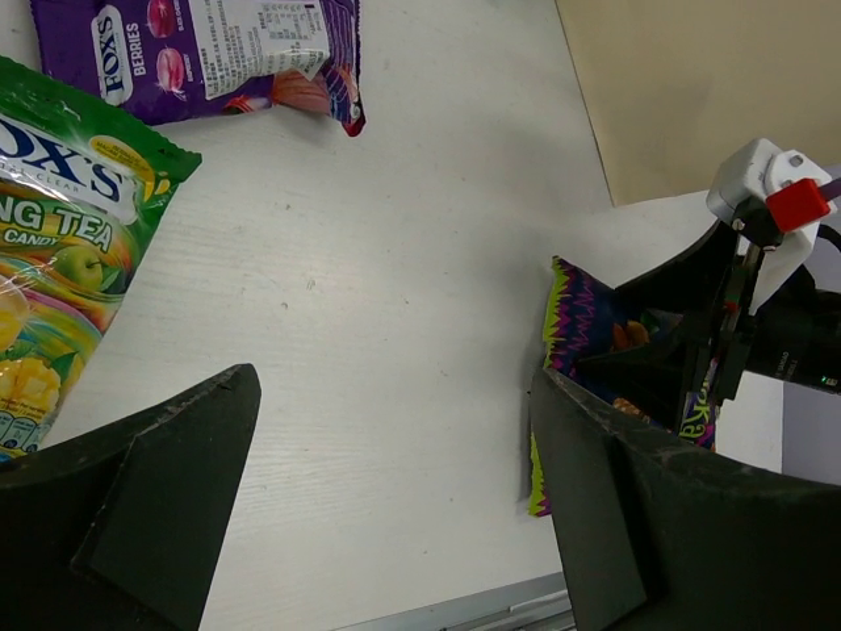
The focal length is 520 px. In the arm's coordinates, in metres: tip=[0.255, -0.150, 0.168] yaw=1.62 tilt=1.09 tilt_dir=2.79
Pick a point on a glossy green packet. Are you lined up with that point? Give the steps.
Glossy green packet: at (66, 250)
Going straight down, the gripper lands at: (231, 367)
Gap right in the image ~ -0.078 m
Gap up in the image ~ 0.047 m
Image right, in the arm's axes = (cos(yaw), sin(yaw)) = (cos(1.62), sin(1.62)) = (-0.049, 0.999)
Image up, in the arm's axes = (-sin(yaw), cos(yaw)) = (-0.999, -0.049)
Move = gap right * image right + gap up * image up = -0.078 * (-0.049, 0.999) + 0.047 * (-0.999, -0.049) = (-0.043, -0.080) m
Target = tip + move = (0.255, -0.150) + (-0.043, -0.080) = (0.212, -0.230) m
Distance to move = sqrt((-0.043)**2 + (-0.080)**2) = 0.091 m
Lined up (within 0.02 m)? 0.091 >= 0.02, so no
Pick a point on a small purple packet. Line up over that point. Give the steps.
Small purple packet: at (197, 46)
Going straight down, the gripper lands at: (231, 367)
Gap right in the image ~ -0.034 m
Gap up in the image ~ 0.143 m
Image right, in the arm's axes = (cos(yaw), sin(yaw)) = (cos(1.62), sin(1.62)) = (-0.049, 0.999)
Image up, in the arm's axes = (-sin(yaw), cos(yaw)) = (-0.999, -0.049)
Move = gap right * image right + gap up * image up = -0.034 * (-0.049, 0.999) + 0.143 * (-0.999, -0.049) = (-0.141, -0.041) m
Target = tip + move = (0.255, -0.150) + (-0.141, -0.041) = (0.114, -0.191) m
Distance to move = sqrt((-0.141)**2 + (-0.041)**2) = 0.147 m
Lined up before the move (within 0.02 m)? 0.147 >= 0.02, so no
